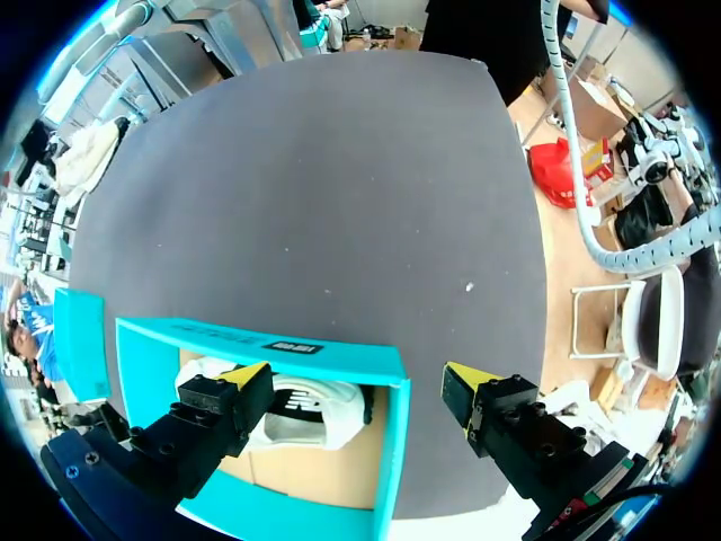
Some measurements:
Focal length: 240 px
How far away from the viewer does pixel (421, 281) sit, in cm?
30.1 centimeters, roughly.
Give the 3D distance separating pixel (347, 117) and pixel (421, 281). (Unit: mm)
Around 305 millimeters.
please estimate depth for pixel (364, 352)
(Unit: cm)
Roughly 24.6 centimeters.
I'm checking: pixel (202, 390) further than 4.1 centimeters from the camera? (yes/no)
Yes
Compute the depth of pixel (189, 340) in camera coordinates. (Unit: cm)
About 18.6 centimeters.
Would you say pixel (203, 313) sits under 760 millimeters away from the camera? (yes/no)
Yes
